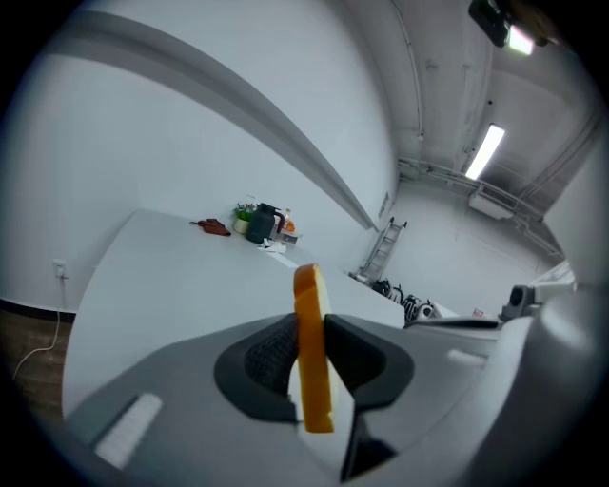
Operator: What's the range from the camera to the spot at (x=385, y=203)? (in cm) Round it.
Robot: 270 centimeters
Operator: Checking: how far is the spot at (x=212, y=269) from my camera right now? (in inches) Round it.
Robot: 13 inches
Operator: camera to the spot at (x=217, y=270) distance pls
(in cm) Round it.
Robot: 34 centimeters
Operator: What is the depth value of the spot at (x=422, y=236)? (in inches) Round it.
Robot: 109 inches
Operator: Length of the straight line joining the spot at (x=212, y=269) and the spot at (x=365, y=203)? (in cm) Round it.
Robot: 198 centimeters
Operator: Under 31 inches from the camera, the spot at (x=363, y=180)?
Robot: No
